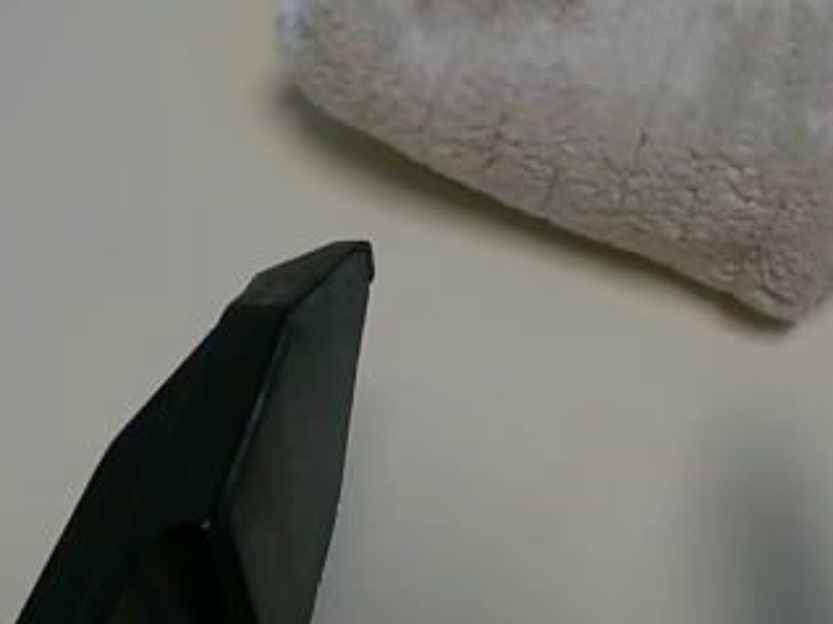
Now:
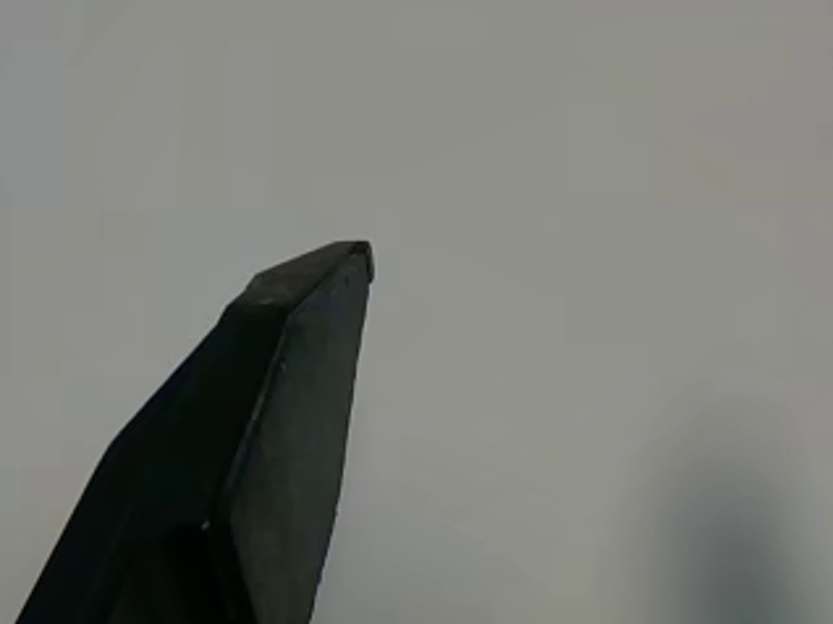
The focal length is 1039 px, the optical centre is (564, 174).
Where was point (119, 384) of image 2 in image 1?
hidden
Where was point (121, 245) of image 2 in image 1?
hidden
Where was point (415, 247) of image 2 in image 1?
[548, 395]
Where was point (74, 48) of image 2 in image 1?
[205, 130]
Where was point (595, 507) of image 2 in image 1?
out of view
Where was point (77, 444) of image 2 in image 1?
hidden
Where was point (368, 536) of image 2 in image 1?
out of view
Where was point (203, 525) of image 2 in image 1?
on the gripper
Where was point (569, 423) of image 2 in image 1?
out of view
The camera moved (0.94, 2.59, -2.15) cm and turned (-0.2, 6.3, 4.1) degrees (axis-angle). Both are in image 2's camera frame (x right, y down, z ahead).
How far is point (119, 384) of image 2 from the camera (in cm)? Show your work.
Same point in image 1: hidden, so can't triangulate
Depth by eye ≈ 18.8 cm
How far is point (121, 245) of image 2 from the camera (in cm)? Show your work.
Same point in image 1: hidden, so can't triangulate
Depth by eye ≈ 20.8 cm
